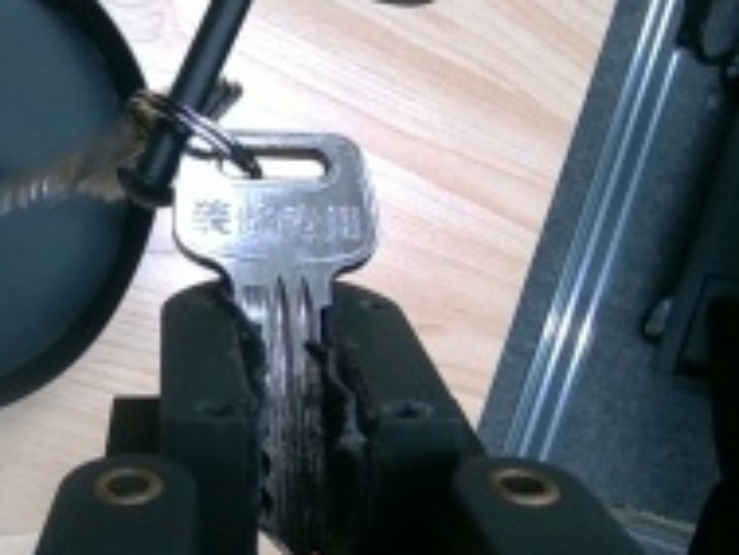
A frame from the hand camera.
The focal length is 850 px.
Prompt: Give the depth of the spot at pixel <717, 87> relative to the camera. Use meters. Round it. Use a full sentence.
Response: The z-distance from the camera to the spot at pixel <717, 87> is 1.34 m.

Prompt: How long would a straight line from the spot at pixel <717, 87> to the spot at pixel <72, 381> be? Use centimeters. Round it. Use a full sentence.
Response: The spot at pixel <72, 381> lies at a distance from the spot at pixel <717, 87> of about 125 cm.

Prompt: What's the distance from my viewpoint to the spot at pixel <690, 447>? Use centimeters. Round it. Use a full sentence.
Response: In this image, the depth of the spot at pixel <690, 447> is roughly 141 cm.

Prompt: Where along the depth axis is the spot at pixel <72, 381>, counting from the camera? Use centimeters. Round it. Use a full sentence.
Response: The range from the camera to the spot at pixel <72, 381> is 28 cm.

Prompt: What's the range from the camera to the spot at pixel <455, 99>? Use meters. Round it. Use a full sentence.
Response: The camera sees the spot at pixel <455, 99> at a depth of 0.35 m.

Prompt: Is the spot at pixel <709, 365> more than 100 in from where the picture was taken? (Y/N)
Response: N.

